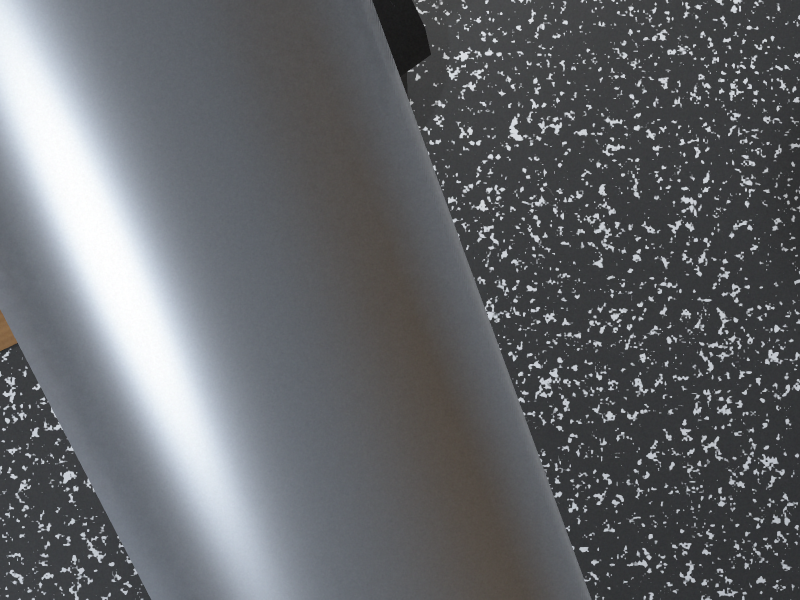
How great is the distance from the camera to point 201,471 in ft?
0.606

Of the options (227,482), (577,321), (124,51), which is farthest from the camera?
(577,321)

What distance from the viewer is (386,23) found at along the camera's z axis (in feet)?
1.447

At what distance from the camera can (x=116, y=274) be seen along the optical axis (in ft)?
0.567

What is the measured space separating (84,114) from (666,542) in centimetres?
49.2

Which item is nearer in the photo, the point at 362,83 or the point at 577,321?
the point at 362,83

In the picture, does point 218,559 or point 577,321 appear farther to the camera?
point 577,321

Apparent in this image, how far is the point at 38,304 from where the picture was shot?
18.1cm

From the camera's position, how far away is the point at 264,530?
18.6cm

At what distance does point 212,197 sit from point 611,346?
1.481ft

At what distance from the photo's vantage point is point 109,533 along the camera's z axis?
58.9 cm

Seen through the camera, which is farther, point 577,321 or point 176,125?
point 577,321

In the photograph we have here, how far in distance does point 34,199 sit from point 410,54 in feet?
1.017

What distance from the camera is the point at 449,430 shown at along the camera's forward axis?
0.639 feet

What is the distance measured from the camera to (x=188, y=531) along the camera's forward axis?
19.1 cm

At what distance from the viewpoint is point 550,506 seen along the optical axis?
22.7cm

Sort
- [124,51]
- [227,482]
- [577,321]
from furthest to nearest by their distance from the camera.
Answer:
[577,321]
[227,482]
[124,51]

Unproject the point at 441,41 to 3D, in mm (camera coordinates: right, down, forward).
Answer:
(22, -139, 604)

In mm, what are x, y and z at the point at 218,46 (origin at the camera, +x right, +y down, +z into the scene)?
(-27, -37, 166)

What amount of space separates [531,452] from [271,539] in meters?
0.061

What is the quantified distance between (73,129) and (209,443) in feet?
0.177

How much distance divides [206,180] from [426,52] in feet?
1.037

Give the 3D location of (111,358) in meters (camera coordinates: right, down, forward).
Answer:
(-0.046, 0.009, 0.180)
